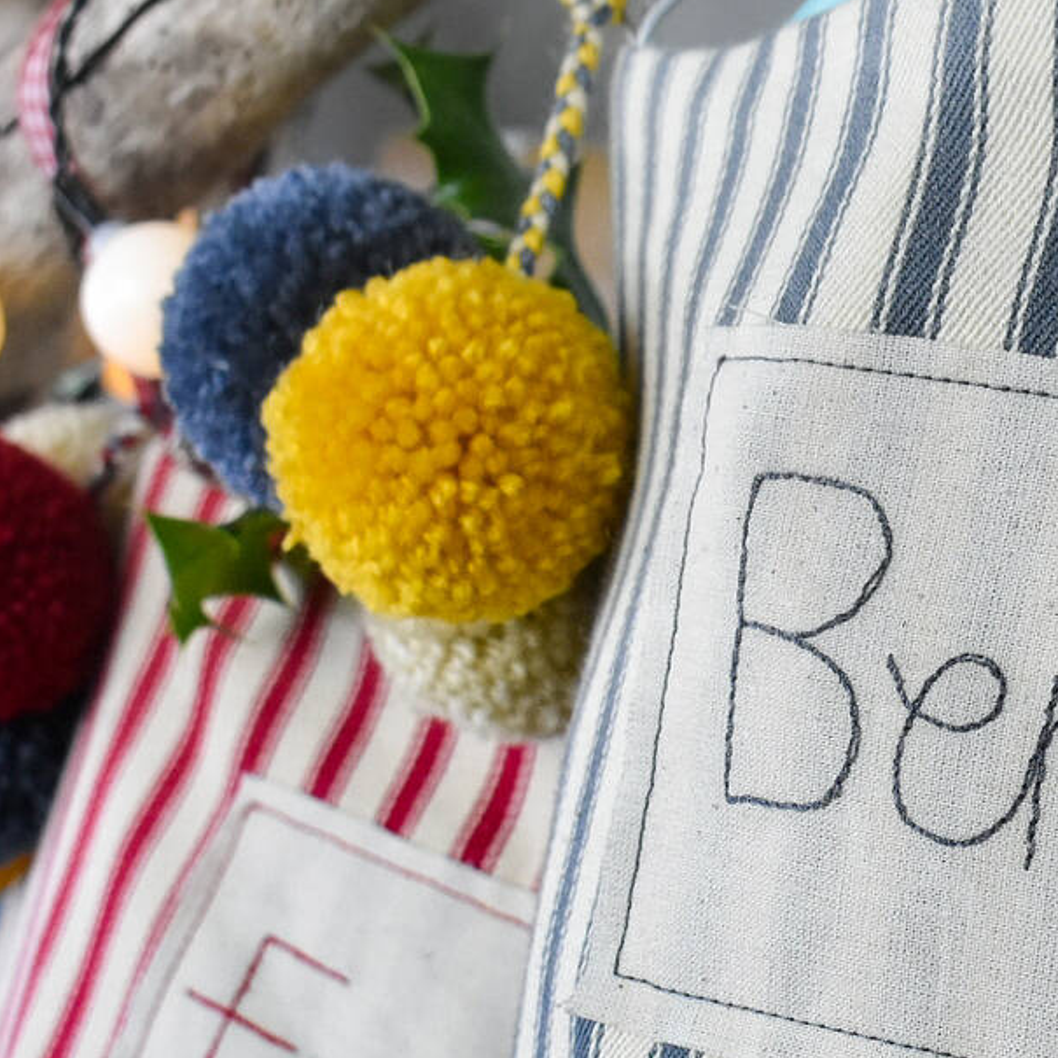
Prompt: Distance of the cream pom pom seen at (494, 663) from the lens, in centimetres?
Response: Roughly 38.9 cm from the viewpoint.

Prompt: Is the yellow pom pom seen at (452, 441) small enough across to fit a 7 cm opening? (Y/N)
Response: Y

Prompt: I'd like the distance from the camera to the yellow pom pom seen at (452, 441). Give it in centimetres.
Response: 34.9 cm, roughly.

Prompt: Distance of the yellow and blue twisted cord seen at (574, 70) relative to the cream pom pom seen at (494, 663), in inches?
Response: They're about 4.0 in apart.

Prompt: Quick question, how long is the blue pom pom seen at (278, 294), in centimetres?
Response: around 5.1 cm

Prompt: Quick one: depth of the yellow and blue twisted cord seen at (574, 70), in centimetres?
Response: Around 40.4 cm.

